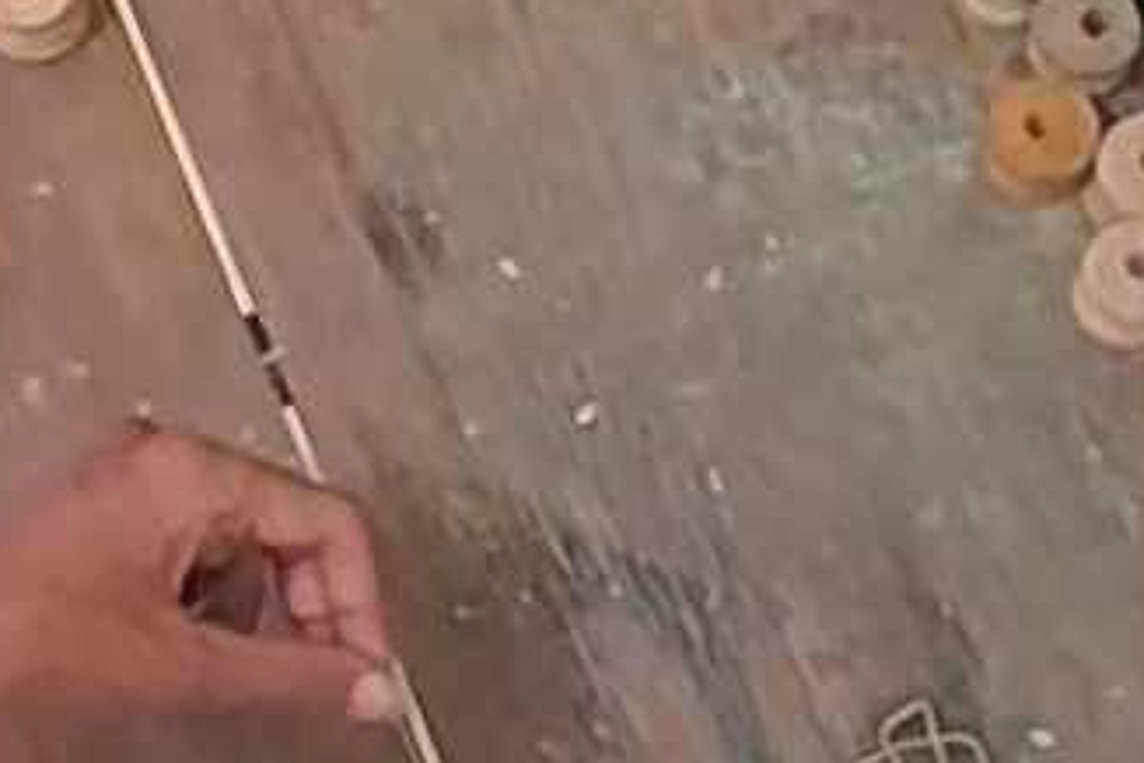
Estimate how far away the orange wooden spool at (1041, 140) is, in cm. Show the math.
Edge pixels: (1041, 79), (1041, 201)
True size ≈ 3.7 cm
Apparent size = 201 - 79 = 122 px
Focal length ≈ 2210 px
Depth = focal length × true size / apparent size = 2210 × 3.7 / 122 = 67.0 cm
